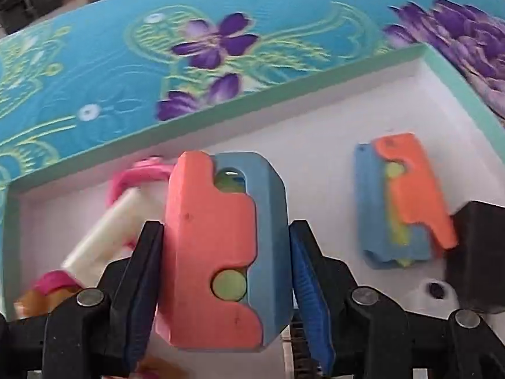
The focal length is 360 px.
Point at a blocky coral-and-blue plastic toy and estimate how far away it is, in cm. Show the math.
Position in the image: (225, 246)
Endpoints: (162, 250), (289, 253)
Size in the image = sqrt((289 - 162)^2 + (253 - 250)^2) = 127 px
Real size ≈ 4.0 cm
Depth = focal length * real size / size in the image = 360 * 4.0 / 127 = 11.3 cm
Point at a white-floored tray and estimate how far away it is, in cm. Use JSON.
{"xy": [480, 166], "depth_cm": 18.2}
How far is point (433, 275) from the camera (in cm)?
15.2
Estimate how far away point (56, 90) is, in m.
0.26
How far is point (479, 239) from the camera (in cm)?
13.3
